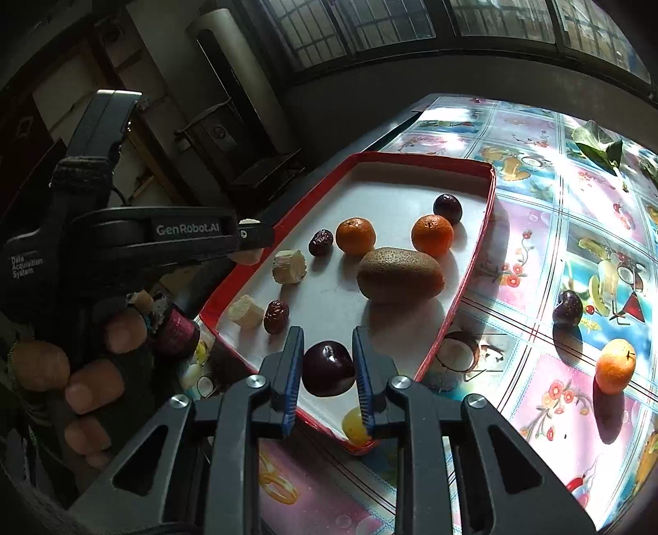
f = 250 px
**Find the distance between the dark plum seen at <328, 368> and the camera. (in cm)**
roughly 10.0 cm

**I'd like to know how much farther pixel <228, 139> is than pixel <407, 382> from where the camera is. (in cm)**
roughly 130.9 cm

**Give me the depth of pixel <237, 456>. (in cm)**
roughly 4.5 cm

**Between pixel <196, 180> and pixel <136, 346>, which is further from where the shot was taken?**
pixel <196, 180>

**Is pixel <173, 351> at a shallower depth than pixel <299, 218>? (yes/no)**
yes

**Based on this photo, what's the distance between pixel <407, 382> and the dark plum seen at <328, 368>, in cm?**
roughly 3.7 cm

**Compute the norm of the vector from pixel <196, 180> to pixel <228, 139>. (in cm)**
roughly 39.5 cm

